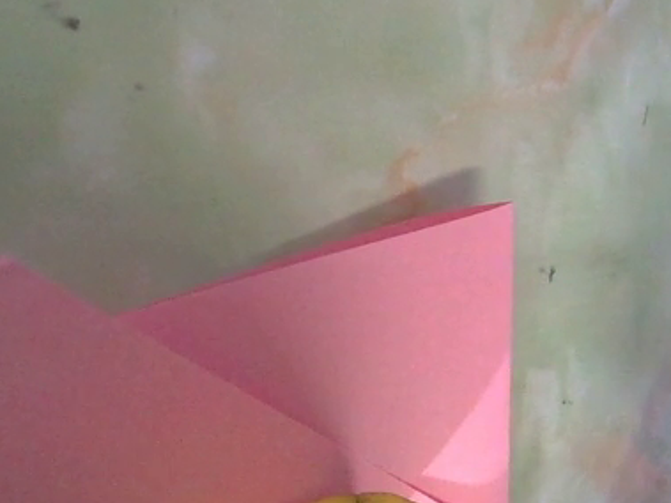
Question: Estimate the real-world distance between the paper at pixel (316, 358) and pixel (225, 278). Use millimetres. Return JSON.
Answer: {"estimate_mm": 17}

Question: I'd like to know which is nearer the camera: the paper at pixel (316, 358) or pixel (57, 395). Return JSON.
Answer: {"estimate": "pixel (57, 395)"}

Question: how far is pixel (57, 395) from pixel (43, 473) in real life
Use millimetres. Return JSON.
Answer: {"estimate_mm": 8}

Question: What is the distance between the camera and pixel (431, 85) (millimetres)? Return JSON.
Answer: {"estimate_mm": 96}

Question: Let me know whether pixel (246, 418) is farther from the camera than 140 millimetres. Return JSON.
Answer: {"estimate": false}

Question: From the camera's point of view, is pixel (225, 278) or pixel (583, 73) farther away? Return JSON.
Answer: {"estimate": "pixel (583, 73)"}

